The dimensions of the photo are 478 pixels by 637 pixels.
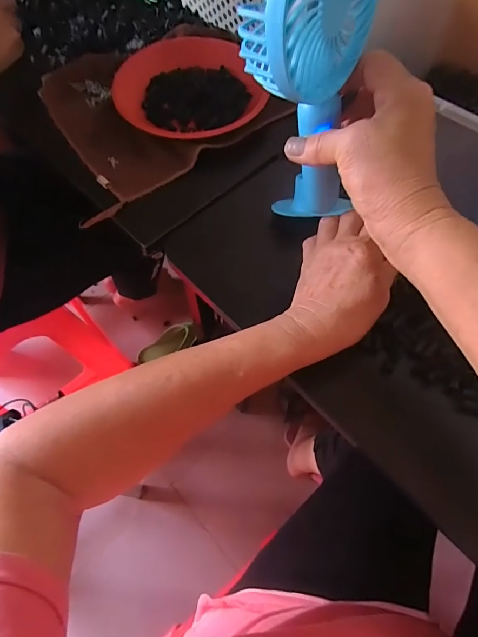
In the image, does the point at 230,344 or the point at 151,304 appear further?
the point at 151,304

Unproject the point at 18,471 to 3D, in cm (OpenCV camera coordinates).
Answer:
(-13.7, 9.5, 24.1)

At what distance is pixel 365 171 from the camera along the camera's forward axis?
0.801ft

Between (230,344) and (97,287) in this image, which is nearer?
(230,344)

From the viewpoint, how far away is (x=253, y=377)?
0.951ft

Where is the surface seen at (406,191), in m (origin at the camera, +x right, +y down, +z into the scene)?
(0.102, -0.077, 0.237)

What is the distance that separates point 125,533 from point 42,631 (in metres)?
0.85

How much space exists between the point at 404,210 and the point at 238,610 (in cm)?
39.8

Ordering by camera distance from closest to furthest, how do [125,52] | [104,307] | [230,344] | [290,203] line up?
[230,344] < [290,203] < [125,52] < [104,307]

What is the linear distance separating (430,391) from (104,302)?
1134mm

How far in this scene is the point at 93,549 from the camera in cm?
90.4

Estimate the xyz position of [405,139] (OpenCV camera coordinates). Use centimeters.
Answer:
(10.2, -10.9, 23.7)

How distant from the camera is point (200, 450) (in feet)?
3.42

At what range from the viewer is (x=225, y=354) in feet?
0.94

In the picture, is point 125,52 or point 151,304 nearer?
point 125,52

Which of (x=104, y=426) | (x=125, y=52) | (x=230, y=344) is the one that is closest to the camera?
(x=104, y=426)

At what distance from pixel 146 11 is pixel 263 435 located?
926 millimetres

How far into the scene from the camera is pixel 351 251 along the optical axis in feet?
1.03

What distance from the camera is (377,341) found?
13.80 inches

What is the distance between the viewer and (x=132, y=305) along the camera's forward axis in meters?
1.23

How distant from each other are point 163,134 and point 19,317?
0.43 meters

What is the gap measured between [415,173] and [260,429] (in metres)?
0.90

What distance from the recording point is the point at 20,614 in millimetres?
184
